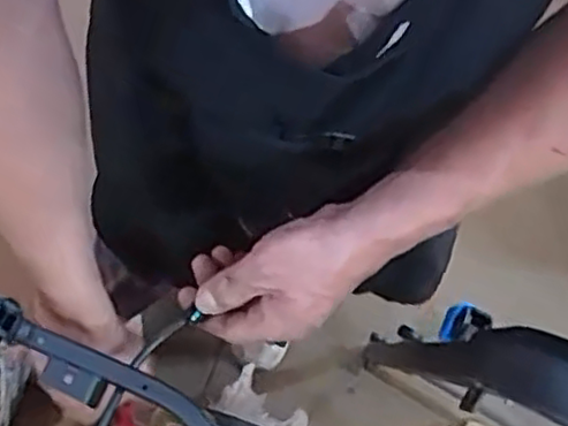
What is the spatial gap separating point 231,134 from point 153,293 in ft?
2.355

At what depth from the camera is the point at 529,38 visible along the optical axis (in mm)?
489

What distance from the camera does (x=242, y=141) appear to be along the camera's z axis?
23.46 inches

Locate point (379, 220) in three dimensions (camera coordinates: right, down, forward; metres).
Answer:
(0.062, 0.005, 0.501)

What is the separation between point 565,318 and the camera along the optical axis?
5.131 feet

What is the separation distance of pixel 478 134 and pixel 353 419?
0.958m

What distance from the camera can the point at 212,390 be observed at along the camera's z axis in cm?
136.2

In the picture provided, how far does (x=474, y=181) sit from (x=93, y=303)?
0.933ft

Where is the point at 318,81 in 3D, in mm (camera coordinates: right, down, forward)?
(19, -73, 420)

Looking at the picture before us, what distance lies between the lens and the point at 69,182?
50.9 centimetres

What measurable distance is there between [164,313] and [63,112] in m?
0.817

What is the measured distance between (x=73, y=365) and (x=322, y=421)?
0.893 m

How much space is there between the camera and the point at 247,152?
62.2 cm

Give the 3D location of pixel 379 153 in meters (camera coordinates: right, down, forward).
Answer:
(0.074, -0.047, 0.599)

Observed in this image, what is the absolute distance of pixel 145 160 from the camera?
2.378ft

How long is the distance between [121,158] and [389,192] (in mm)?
327

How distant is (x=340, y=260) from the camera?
19.93 inches

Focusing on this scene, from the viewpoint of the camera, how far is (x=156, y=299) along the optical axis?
4.124 feet
